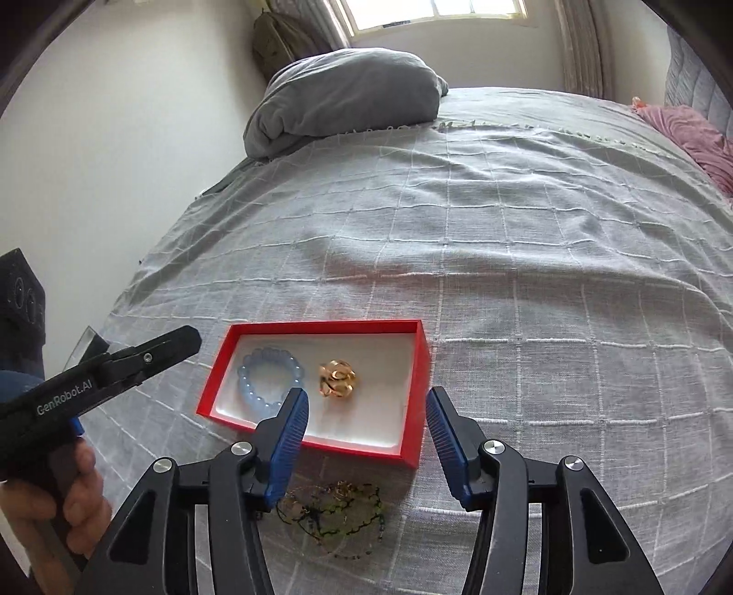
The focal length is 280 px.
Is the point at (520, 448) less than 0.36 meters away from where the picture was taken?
yes
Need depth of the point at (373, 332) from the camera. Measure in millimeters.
206
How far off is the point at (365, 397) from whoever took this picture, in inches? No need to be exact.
7
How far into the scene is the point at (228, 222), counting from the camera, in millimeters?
504
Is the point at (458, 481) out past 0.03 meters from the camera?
yes
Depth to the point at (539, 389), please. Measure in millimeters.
186
